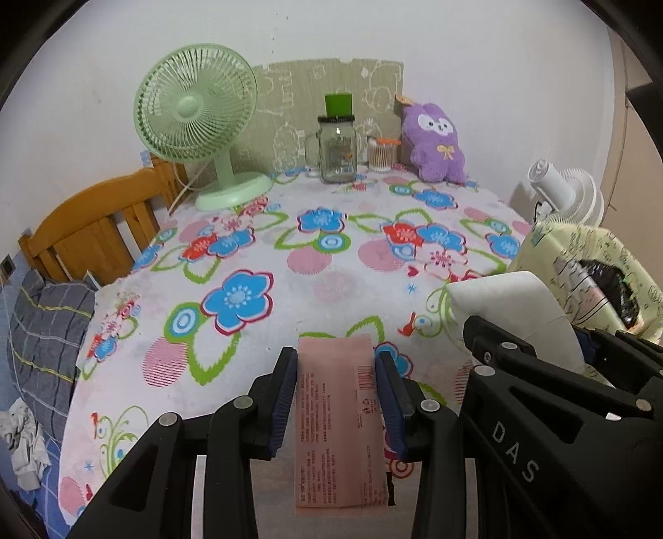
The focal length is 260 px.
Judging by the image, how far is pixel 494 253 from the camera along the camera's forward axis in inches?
11.86

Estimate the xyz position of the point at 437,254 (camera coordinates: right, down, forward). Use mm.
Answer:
(130, -44, 302)

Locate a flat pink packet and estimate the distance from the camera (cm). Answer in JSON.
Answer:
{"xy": [339, 423], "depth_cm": 9.9}

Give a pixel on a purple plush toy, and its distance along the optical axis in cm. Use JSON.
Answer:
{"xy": [435, 143], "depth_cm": 45.8}

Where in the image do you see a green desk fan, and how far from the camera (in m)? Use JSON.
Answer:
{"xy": [199, 125], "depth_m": 0.295}

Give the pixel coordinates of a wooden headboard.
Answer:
(95, 224)

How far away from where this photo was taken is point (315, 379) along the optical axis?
0.376 ft

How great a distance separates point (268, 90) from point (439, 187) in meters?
0.445

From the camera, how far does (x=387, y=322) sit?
0.231 metres

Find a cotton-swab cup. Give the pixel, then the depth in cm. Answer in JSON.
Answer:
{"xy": [381, 154], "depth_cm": 51.2}

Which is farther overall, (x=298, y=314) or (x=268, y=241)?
(x=268, y=241)

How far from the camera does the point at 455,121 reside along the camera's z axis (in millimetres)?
524

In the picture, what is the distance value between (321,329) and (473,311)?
5.43 inches

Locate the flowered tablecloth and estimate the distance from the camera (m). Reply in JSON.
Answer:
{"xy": [290, 265], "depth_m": 0.299}

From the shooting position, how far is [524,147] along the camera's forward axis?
564 millimetres

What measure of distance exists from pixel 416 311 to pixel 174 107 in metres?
0.440

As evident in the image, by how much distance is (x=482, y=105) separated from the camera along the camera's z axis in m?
0.484

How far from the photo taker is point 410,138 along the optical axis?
49.1 centimetres

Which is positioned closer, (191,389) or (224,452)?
(224,452)

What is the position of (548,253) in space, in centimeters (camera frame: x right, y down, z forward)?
(17.6, -3.0, 15.3)

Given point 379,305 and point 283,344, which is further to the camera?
point 379,305

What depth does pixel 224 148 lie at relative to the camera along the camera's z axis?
14.26 inches

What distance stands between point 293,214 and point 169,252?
8.46 inches
